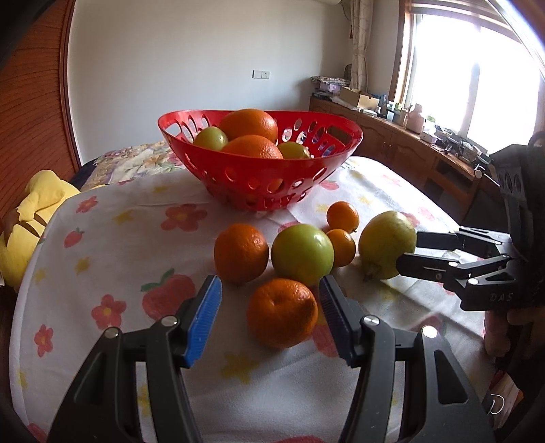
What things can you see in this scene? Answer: There is a red bowl of fruit, loose orange and green fruit, a flowered tablecloth, a black gripper, something yellow and plush at the left, and a cluttered wooden cabinet by a window.
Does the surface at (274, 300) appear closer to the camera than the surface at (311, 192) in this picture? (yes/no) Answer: Yes
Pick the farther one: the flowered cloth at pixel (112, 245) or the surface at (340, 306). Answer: The flowered cloth at pixel (112, 245)
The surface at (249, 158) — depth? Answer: 5.7 inches
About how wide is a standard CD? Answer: About 12 centimetres.
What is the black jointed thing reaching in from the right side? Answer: It is a gripper with its jaws around a piece of green fruit.
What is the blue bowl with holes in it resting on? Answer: The bowl with holes is red, not blue, and it rests on a table covered with a flowered cloth.
